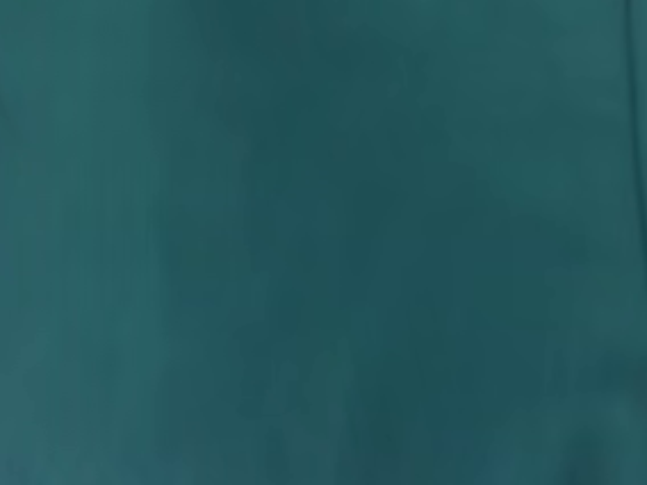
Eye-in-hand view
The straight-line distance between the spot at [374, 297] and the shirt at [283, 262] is 0.016m.
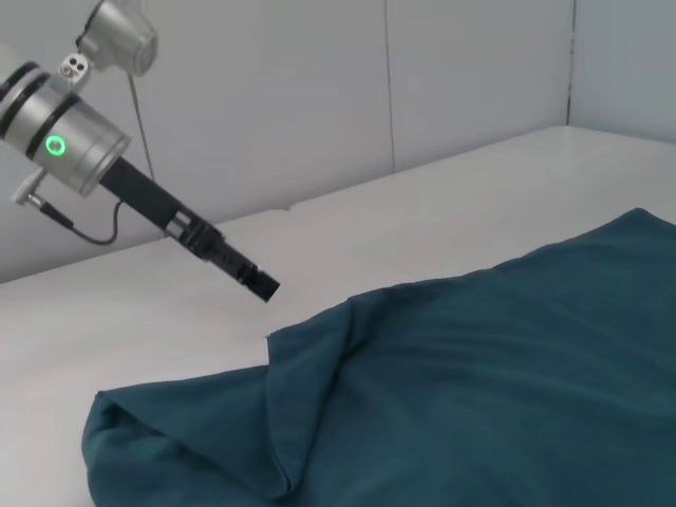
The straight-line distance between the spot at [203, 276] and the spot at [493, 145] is 0.610m.
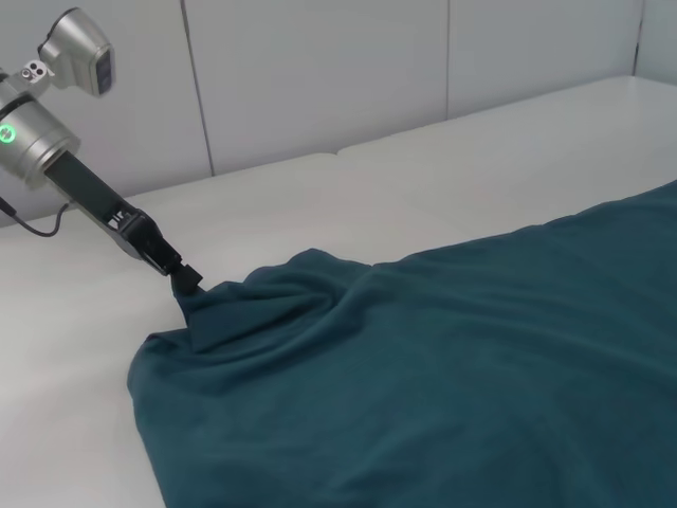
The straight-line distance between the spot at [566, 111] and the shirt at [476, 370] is 0.656m.
